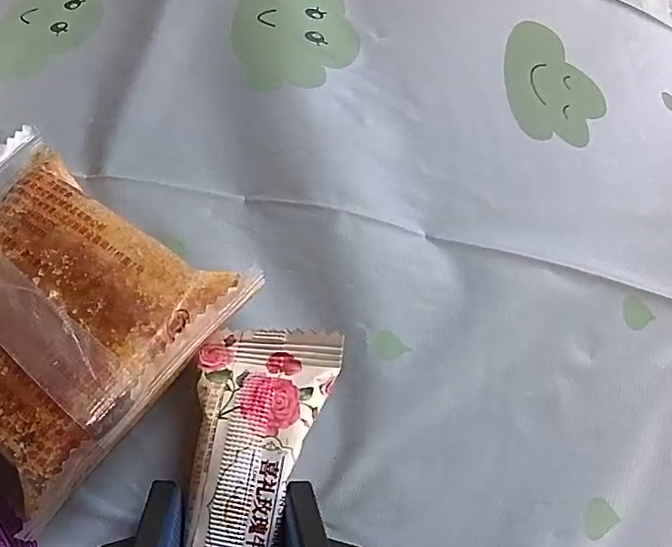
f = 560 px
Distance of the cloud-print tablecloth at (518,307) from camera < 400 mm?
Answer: yep
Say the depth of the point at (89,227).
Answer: ~118 mm
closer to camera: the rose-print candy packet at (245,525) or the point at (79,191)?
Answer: the rose-print candy packet at (245,525)
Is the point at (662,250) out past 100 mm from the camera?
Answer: yep
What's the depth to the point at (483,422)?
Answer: ~133 mm
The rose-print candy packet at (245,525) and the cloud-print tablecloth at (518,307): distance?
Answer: ~93 mm
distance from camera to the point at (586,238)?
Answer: ~165 mm
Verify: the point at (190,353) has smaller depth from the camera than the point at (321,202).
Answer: yep
